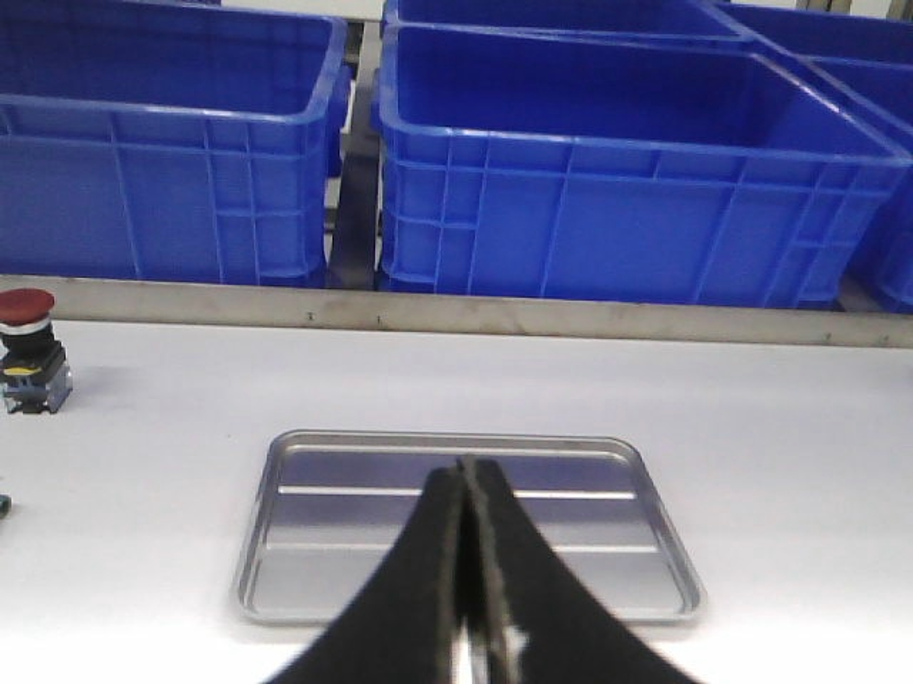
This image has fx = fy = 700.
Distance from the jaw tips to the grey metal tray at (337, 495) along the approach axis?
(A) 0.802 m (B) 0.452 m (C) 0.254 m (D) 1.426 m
C

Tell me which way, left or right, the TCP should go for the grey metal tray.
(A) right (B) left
B

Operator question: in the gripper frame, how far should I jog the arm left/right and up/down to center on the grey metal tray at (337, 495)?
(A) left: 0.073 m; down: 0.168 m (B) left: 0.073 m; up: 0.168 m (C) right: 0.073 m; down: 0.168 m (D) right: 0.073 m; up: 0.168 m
A

